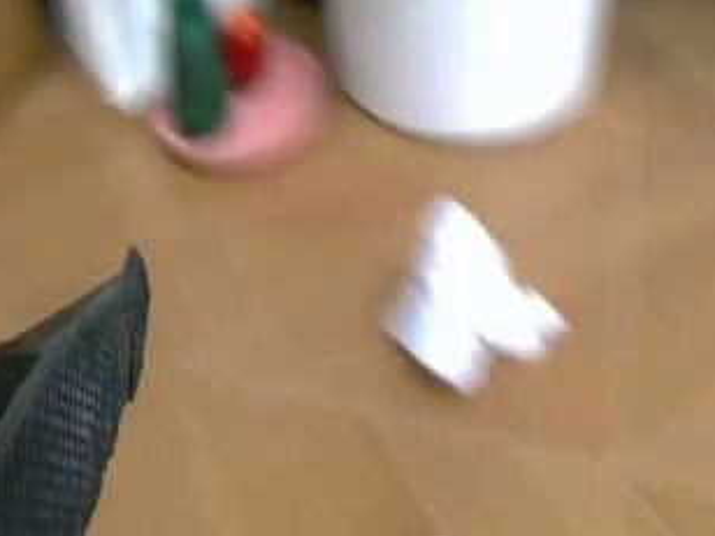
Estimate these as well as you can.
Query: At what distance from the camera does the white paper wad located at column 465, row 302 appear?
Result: Approximately 667 mm.
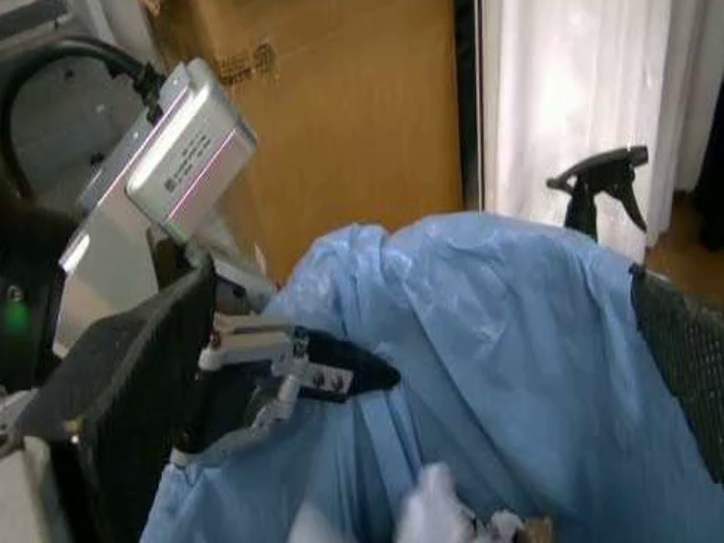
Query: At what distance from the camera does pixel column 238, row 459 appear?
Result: Approximately 211 mm.
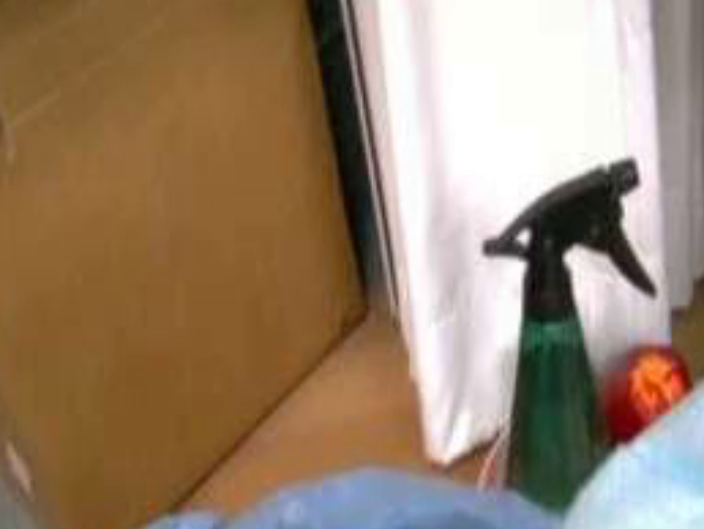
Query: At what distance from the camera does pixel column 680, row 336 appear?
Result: Approximately 790 mm.
